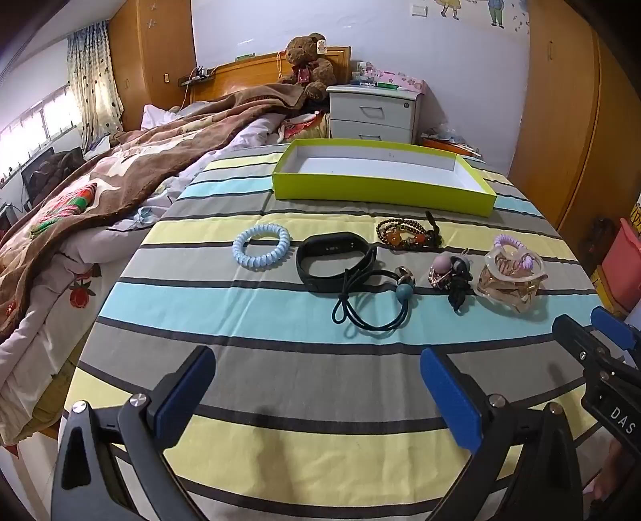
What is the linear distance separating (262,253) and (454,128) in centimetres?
148.4

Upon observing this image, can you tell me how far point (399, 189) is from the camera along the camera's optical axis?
251 mm

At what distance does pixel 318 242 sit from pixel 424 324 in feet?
0.356

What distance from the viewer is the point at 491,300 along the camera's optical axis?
172 millimetres

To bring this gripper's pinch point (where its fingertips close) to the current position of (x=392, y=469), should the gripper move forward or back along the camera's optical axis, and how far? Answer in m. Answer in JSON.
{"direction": "back", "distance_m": 0.033}

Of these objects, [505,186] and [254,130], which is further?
[254,130]

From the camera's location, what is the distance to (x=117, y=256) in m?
0.403

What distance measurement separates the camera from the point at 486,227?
0.794ft

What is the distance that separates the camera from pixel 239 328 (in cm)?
16.6

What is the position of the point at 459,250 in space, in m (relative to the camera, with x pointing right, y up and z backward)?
(0.142, 0.025, -0.215)

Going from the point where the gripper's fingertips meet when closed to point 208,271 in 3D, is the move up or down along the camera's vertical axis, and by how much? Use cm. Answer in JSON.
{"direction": "up", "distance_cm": 3.8}

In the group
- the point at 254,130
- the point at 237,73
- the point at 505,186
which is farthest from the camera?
the point at 237,73

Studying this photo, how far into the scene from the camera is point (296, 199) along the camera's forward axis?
281 millimetres

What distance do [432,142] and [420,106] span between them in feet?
0.686

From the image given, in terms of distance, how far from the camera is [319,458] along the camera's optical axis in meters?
0.106

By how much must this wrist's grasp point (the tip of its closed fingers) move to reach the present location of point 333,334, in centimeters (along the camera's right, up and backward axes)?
(1.1, -0.4, -3.1)

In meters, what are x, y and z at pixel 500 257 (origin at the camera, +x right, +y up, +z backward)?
(0.148, 0.015, -0.158)

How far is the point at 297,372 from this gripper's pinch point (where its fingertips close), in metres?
0.030

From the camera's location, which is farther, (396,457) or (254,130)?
(254,130)

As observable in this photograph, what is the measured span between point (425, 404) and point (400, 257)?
12.8 cm

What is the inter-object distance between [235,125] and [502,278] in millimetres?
923

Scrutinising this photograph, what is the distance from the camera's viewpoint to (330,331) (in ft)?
0.534

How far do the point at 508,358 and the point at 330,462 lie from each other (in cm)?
14.4

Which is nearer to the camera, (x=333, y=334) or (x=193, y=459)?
(x=193, y=459)

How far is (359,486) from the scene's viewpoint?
0.305 feet

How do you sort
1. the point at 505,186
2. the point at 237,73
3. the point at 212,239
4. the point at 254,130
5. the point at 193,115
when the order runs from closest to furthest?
1. the point at 212,239
2. the point at 505,186
3. the point at 254,130
4. the point at 193,115
5. the point at 237,73

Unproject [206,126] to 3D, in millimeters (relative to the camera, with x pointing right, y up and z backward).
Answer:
(-534, 722, -945)
